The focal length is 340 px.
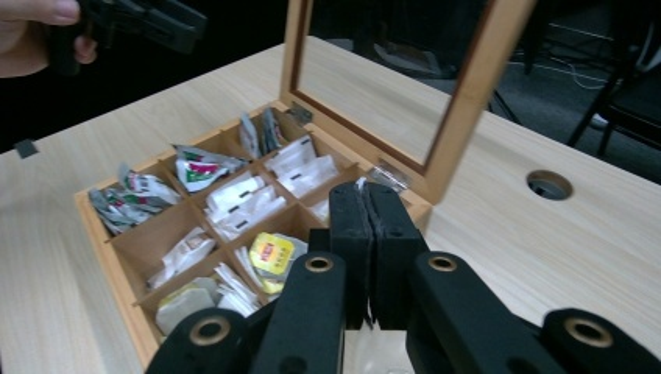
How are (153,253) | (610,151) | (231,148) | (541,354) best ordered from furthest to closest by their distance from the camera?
(610,151) > (231,148) > (153,253) > (541,354)

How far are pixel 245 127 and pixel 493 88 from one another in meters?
0.239

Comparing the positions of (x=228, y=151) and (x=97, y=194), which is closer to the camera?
(x=97, y=194)

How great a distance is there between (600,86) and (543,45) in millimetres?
446

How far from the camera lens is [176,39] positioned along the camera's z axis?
0.991 ft

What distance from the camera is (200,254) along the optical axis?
27.4 cm

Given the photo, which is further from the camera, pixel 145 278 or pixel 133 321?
pixel 145 278

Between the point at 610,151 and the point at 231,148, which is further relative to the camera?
the point at 610,151

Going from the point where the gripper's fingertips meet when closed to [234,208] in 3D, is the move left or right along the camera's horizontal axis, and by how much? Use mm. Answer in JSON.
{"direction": "left", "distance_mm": 91}

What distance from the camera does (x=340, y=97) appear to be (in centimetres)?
35.5

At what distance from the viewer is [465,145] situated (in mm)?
256

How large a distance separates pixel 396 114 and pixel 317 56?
0.346 feet

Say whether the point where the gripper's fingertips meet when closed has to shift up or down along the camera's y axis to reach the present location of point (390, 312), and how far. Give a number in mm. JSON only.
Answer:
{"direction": "down", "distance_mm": 23}

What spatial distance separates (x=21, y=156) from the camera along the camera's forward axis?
47.2 centimetres

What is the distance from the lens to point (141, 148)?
47.3 cm

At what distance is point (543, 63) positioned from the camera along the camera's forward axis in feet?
6.050

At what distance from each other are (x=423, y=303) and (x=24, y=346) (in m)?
0.376

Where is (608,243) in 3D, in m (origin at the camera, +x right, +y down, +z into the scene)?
(0.275, 0.057, 0.331)

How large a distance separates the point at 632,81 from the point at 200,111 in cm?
112.0

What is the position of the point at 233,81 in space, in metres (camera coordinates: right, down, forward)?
(-0.169, -0.183, 0.591)

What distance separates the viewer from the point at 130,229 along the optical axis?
27.6cm

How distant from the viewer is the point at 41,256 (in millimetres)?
353

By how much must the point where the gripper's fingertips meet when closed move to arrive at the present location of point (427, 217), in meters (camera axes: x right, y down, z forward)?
(0.074, 0.019, 0.173)

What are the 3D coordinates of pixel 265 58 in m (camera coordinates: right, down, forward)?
(-0.123, -0.246, 0.650)

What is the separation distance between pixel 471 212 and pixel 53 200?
0.493 meters

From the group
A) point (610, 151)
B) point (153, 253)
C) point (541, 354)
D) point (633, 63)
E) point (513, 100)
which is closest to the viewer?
point (541, 354)

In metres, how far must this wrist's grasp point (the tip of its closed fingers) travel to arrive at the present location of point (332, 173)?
0.227
